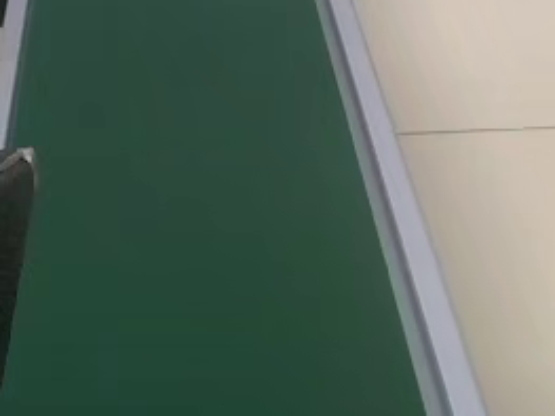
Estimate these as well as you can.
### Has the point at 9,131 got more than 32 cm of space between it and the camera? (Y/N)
N

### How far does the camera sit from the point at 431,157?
28.6 cm

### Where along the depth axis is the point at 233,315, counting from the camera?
16.8 cm

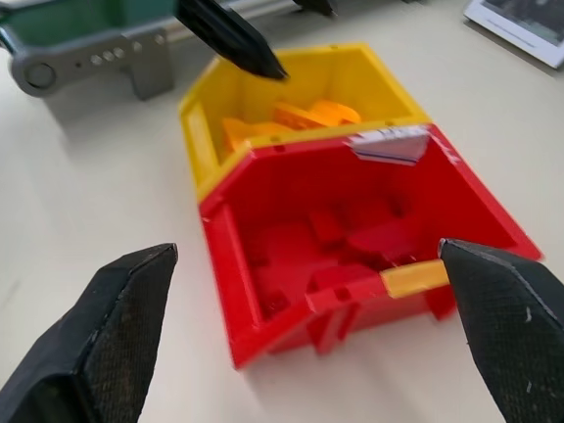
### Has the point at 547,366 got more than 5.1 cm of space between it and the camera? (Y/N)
Y

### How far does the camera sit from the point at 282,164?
25.1 cm

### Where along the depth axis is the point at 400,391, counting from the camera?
23.8 cm

